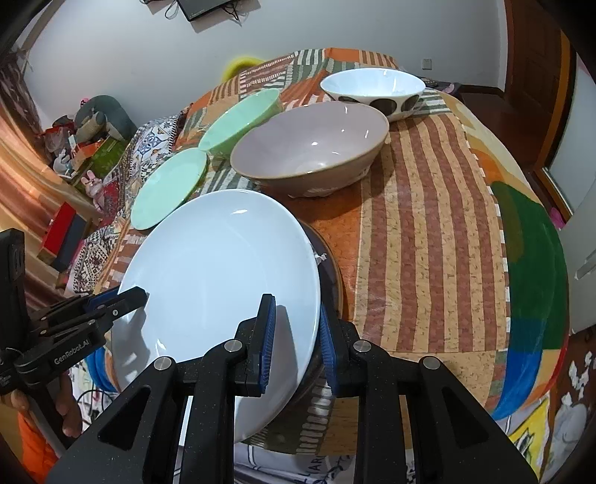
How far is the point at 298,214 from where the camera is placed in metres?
0.20

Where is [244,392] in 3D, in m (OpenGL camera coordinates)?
(-0.016, -0.049, -0.066)

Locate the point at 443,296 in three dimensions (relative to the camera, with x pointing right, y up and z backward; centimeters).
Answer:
(10.8, -3.5, -13.6)

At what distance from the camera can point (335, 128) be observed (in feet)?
0.75

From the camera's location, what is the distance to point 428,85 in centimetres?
90.9

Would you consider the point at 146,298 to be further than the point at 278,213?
Yes

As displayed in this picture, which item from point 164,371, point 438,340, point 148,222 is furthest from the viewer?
point 148,222

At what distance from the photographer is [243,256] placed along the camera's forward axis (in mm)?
154

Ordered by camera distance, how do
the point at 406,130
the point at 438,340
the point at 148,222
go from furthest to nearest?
the point at 148,222, the point at 406,130, the point at 438,340

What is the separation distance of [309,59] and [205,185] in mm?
549

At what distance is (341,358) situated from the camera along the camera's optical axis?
0.07 metres

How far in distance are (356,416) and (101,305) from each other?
199 mm

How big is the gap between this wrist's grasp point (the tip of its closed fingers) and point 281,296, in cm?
1.1

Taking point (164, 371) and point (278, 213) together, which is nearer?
point (164, 371)

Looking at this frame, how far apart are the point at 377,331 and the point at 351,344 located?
6.6 cm

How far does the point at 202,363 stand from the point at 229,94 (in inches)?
30.54

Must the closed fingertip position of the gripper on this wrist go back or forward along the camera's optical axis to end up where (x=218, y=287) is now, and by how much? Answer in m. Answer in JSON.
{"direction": "forward", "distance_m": 0.028}

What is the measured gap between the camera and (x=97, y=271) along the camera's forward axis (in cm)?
57.2

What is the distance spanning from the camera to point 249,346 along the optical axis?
3.19 inches

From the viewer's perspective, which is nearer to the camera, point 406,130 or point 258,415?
point 258,415

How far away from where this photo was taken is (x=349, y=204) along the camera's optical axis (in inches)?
7.43

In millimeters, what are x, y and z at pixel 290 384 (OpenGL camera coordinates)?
(-1, -66, -97)

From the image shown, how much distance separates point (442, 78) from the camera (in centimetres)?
109.2

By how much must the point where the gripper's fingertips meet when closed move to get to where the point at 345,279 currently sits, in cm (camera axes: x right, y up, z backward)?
(3.7, 1.4, -3.1)

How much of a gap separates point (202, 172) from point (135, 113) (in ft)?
5.17

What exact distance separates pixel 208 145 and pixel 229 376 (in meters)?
0.33

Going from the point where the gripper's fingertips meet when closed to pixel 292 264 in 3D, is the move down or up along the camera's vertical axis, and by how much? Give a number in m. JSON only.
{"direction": "up", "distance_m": 0.027}
